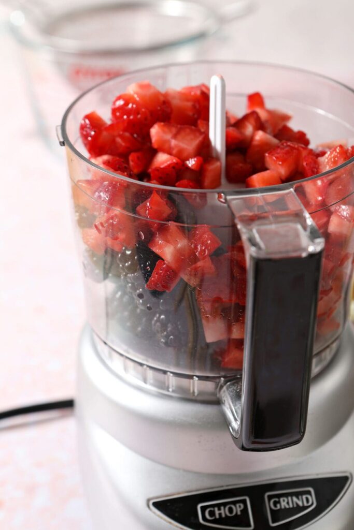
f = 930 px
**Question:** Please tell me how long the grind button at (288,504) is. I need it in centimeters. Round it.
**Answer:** around 2 centimeters

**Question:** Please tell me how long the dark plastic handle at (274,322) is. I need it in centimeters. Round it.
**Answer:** around 9 centimeters

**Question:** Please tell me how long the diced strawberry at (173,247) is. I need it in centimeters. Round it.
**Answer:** around 2 centimeters

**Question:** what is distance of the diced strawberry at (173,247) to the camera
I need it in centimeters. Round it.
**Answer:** around 36 centimeters

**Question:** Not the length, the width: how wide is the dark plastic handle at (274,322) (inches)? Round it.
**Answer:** around 1 inch

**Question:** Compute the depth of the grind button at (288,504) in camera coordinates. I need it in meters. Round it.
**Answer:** around 0.40 meters

